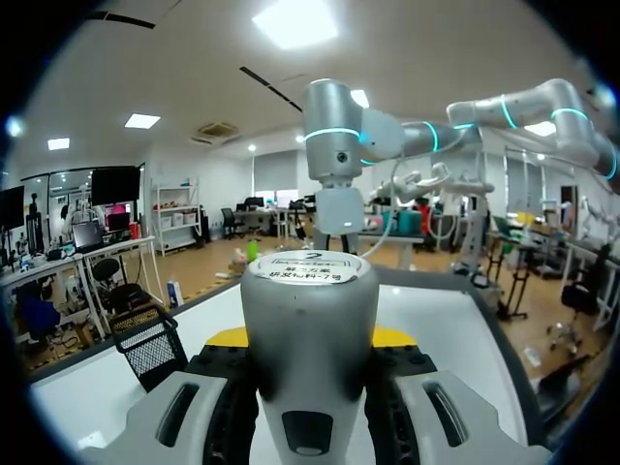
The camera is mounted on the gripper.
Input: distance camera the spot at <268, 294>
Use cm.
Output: ~6.2 centimetres
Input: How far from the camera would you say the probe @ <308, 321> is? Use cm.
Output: ~5.9 centimetres
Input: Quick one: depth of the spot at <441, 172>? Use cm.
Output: ~115.4 centimetres
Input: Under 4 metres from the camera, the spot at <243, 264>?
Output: yes
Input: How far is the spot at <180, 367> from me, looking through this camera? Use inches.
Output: ~6.9 inches
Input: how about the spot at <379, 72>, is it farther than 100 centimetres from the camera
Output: yes
